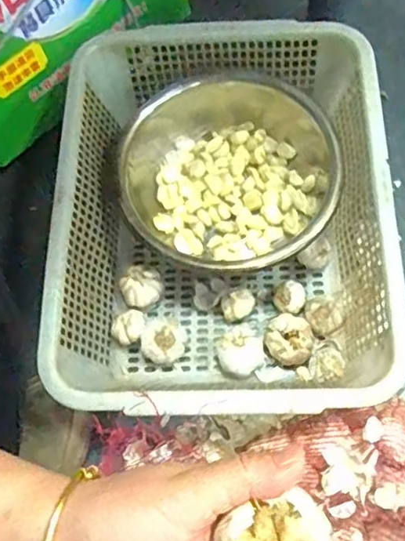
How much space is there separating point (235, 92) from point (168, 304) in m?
0.31

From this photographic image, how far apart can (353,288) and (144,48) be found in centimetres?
40.3

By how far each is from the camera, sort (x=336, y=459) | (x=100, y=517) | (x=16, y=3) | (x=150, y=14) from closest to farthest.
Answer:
(x=100, y=517), (x=336, y=459), (x=16, y=3), (x=150, y=14)

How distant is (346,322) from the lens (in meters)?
0.71

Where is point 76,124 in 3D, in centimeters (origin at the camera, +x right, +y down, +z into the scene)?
(-14.8, -17.3, 70.1)

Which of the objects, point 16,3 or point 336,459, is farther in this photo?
point 16,3

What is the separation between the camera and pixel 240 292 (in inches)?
28.11

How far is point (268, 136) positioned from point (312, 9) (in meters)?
0.18

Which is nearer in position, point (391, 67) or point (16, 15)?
point (16, 15)

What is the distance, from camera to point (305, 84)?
0.79 meters

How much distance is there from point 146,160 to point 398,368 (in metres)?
0.45

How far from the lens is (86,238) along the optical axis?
2.292 feet

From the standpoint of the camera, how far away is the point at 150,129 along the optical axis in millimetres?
834

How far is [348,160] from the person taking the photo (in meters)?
0.71

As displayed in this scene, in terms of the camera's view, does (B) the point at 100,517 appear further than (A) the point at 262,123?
No

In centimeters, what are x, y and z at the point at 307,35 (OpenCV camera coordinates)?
(13.2, -29.5, 73.4)

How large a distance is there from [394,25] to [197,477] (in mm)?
807

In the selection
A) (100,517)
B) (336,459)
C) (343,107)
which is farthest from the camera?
(343,107)

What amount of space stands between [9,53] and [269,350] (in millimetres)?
472

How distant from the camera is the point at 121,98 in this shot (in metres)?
0.82

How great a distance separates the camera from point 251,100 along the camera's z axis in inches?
32.33

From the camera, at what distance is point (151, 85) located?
0.81 meters

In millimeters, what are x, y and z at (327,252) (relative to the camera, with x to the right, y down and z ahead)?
(156, -22, 728)
